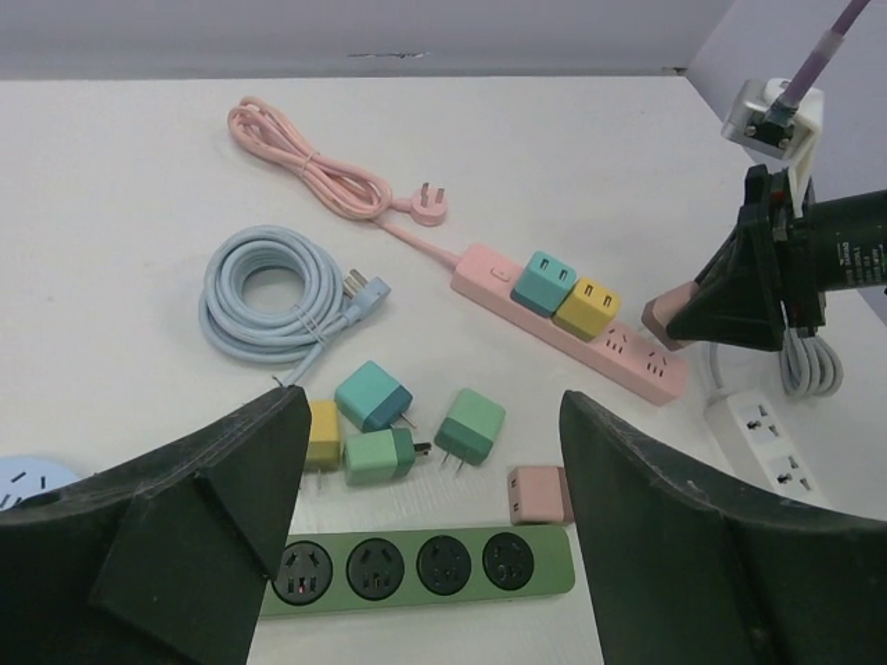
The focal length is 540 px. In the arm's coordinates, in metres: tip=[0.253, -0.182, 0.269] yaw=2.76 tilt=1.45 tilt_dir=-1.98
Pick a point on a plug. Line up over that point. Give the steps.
Plug: pixel (430, 204)
Going straight down, the gripper lands at: (345, 551)
Error right in the image ≈ 0.046 m
Error up in the image ≈ 0.322 m
Image right, in the arm's axes = (cos(yaw), sin(yaw)) = (cos(2.76), sin(2.76)) = (-0.928, 0.372)
Image up, in the arm's axes = (-sin(yaw), cos(yaw)) = (-0.372, -0.928)
Move = error right × image right + error up × image up = 0.046 × (-0.928, 0.372) + 0.322 × (-0.372, -0.928) = (-0.162, -0.282) m
Target = tip + move = (0.253, -0.182) + (-0.162, -0.282) = (0.091, -0.464) m
Distance to move = √((-0.162)² + (-0.282)²) = 0.325 m
Lined up already (within 0.02 m)? 0.325 ≥ 0.02, so no
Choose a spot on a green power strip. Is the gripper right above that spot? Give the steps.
Green power strip: pixel (390, 568)
Going straight down, the gripper lands at: (345, 551)
Error right in the image ≈ 0.029 m
Error up in the image ≈ -0.009 m
Image right, in the arm's axes = (cos(yaw), sin(yaw)) = (cos(2.76), sin(2.76)) = (-0.928, 0.372)
Image up, in the arm's axes = (-sin(yaw), cos(yaw)) = (-0.372, -0.928)
Move = error right × image right + error up × image up = 0.029 × (-0.928, 0.372) + (-0.009) × (-0.372, -0.928) = (-0.024, 0.019) m
Target = tip + move = (0.253, -0.182) + (-0.024, 0.019) = (0.229, -0.163) m
Distance to move = √((-0.024)² + 0.019²) = 0.031 m
Lined up (within 0.02 m)? 0.031 ≥ 0.02, so no
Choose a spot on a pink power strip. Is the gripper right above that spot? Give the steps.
Pink power strip: pixel (620, 353)
Going straight down, the gripper lands at: (345, 551)
Error right in the image ≈ 0.221 m
Error up in the image ≈ 0.179 m
Image right, in the arm's axes = (cos(yaw), sin(yaw)) = (cos(2.76), sin(2.76)) = (-0.928, 0.372)
Image up, in the arm's axes = (-sin(yaw), cos(yaw)) = (-0.372, -0.928)
Move = error right × image right + error up × image up = 0.221 × (-0.928, 0.372) + 0.179 × (-0.372, -0.928) = (-0.272, -0.084) m
Target = tip + move = (0.253, -0.182) + (-0.272, -0.084) = (-0.019, -0.266) m
Distance to move = √((-0.272)² + (-0.084)²) = 0.285 m
Lined up (within 0.02 m)? 0.285 ≥ 0.02, so no
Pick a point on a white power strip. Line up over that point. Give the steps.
White power strip: pixel (756, 442)
Going straight down, the gripper lands at: (345, 551)
Error right in the image ≈ 0.340 m
Error up in the image ≈ 0.108 m
Image right, in the arm's axes = (cos(yaw), sin(yaw)) = (cos(2.76), sin(2.76)) = (-0.928, 0.372)
Image up, in the arm's axes = (-sin(yaw), cos(yaw)) = (-0.372, -0.928)
Move = error right × image right + error up × image up = 0.340 × (-0.928, 0.372) + 0.108 × (-0.372, -0.928) = (-0.356, 0.026) m
Target = tip + move = (0.253, -0.182) + (-0.356, 0.026) = (-0.103, -0.156) m
Distance to move = √((-0.356)² + 0.026²) = 0.357 m
Lined up already (within 0.02 m)? 0.357 ≥ 0.02, so no
